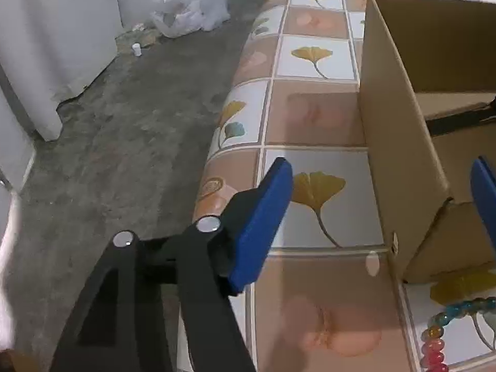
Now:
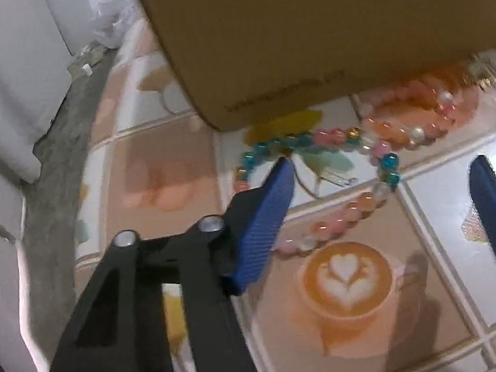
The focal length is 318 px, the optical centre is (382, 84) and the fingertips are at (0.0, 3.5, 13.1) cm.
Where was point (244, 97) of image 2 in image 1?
[450, 267]
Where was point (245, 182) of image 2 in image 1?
[437, 337]
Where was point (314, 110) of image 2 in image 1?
[493, 273]
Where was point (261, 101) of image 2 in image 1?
[460, 268]
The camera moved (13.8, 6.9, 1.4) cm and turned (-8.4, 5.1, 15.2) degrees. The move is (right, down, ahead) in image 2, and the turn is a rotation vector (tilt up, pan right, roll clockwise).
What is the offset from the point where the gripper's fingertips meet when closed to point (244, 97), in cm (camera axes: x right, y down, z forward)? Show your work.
Same point in image 1: (450, 267)
Lens distortion: too large to triangulate
Estimated depth: about 18.5 cm
Right of the camera: about -8.6 cm
Down from the camera: about 0.8 cm
Offset = (right, down, depth) - fingertips = (-8.6, 0.8, 18.5) - (0.0, 3.5, 13.1) = (-8.6, -2.7, 5.4) cm
Would closing now pinch that exact spot? no
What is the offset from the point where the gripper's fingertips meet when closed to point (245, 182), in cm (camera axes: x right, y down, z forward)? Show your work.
Same point in image 1: (437, 337)
Lens distortion: too large to triangulate
Estimated depth: about 16.6 cm
Right of the camera: about -7.9 cm
Down from the camera: about 5.7 cm
Offset = (right, down, depth) - fingertips = (-7.9, 5.7, 16.6) - (0.0, 3.5, 13.1) = (-7.9, 2.2, 3.5) cm
Would closing now pinch that exact spot? no
